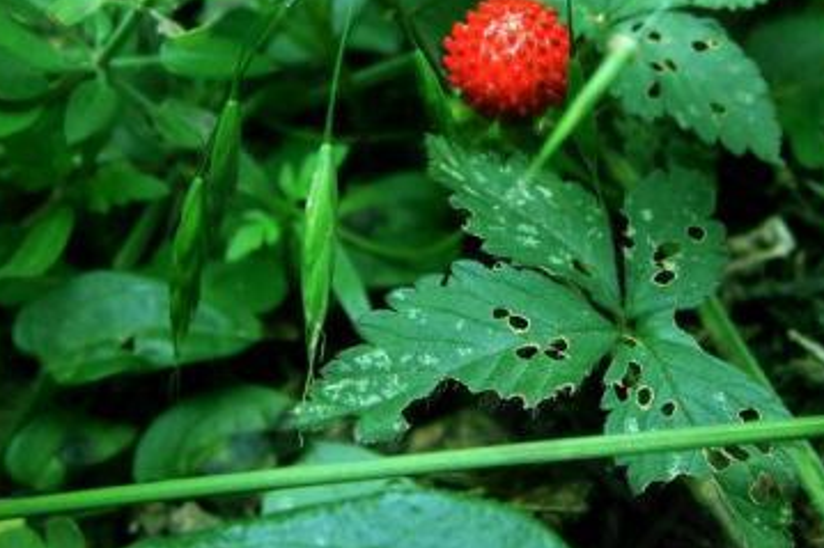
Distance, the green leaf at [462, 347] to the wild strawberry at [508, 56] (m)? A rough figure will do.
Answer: 0.03
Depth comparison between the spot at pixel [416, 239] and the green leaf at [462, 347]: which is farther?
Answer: spot at pixel [416, 239]
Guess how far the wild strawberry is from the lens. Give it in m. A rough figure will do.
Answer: 0.15
